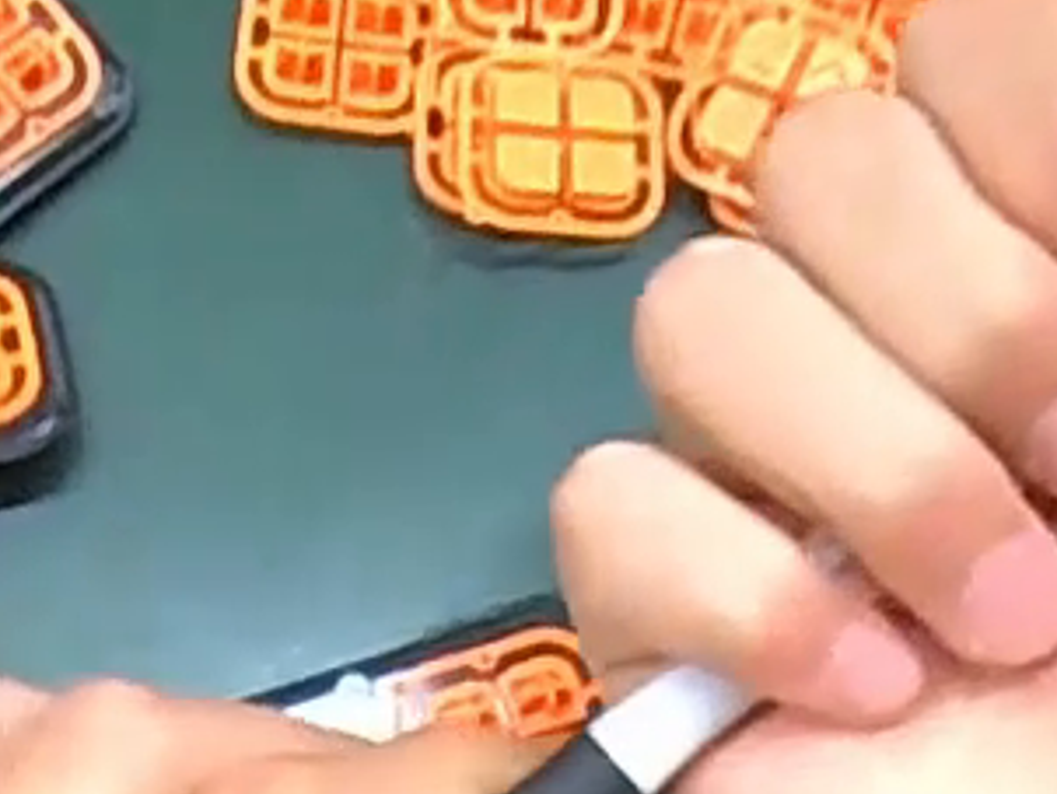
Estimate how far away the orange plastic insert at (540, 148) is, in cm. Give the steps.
Edge pixels: (411, 146), (665, 146)
True size ≈ 3.8 cm
Size in pixels = 665 − 411 = 254 px
Focal length ≈ 2010 px
Depth = focal length × true size / size in pixels = 2010 × 3.8 / 254 = 30.1 cm
